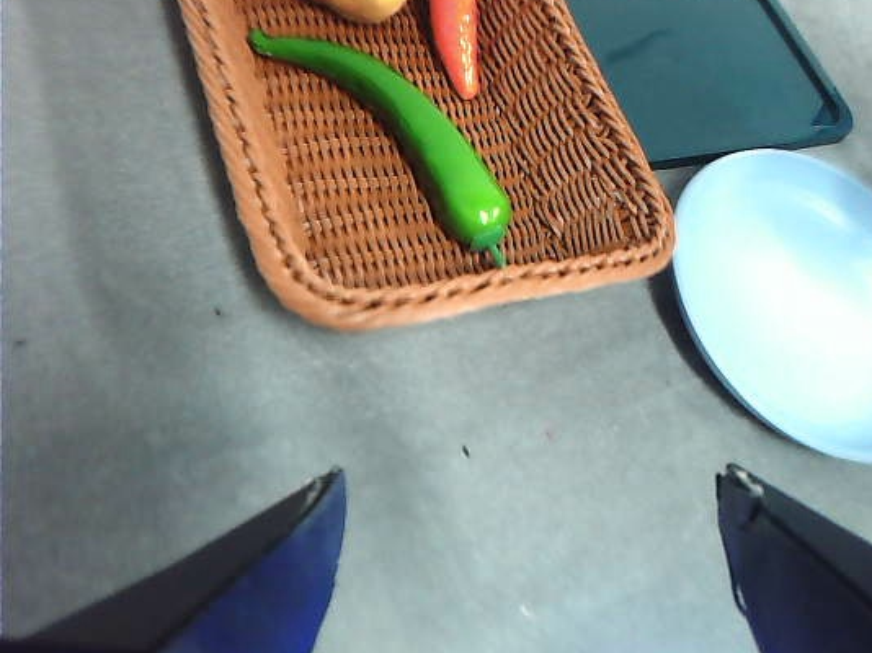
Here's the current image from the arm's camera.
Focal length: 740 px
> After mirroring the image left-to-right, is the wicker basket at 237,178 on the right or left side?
right
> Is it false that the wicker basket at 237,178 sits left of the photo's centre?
no
